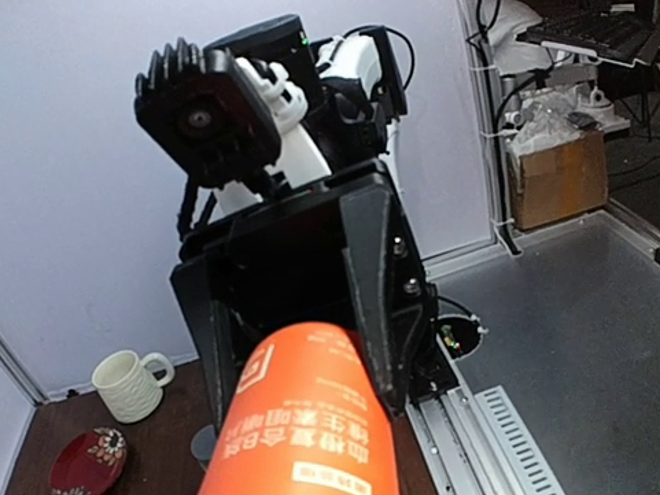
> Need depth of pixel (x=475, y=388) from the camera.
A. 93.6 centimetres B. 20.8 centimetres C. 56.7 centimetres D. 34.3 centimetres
C
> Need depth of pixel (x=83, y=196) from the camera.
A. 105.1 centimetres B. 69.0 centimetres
B
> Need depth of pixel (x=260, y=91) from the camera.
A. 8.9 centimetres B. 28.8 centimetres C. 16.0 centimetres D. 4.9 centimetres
C
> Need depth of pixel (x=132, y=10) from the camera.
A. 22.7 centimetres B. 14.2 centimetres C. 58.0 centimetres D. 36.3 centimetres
C
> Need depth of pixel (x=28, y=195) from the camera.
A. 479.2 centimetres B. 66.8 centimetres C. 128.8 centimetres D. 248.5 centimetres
B
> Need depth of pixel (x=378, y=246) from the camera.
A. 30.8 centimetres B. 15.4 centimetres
B
